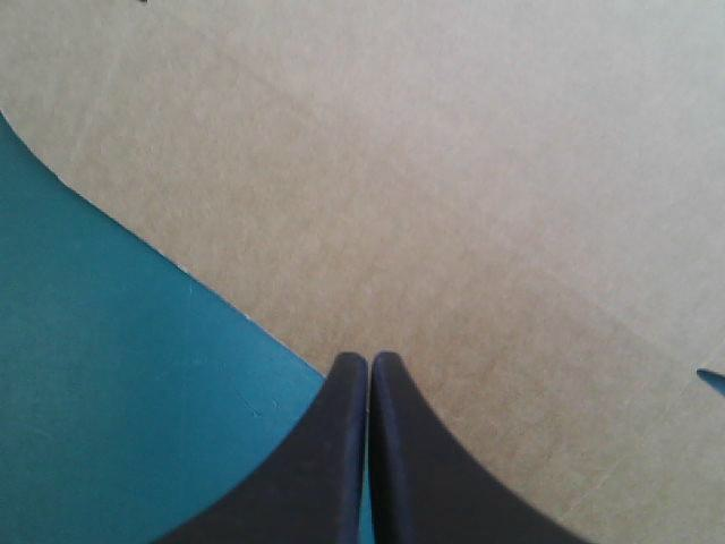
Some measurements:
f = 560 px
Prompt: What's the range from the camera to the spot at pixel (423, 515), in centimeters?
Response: 6.5 centimeters

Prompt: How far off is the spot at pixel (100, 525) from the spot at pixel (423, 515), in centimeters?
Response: 24.0 centimeters

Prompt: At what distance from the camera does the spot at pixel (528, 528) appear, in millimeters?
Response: 62 millimeters

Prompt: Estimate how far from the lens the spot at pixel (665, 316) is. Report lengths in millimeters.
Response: 240 millimeters

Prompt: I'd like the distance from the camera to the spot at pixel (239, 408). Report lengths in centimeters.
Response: 25.3 centimeters

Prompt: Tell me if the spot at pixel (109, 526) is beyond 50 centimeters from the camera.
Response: no

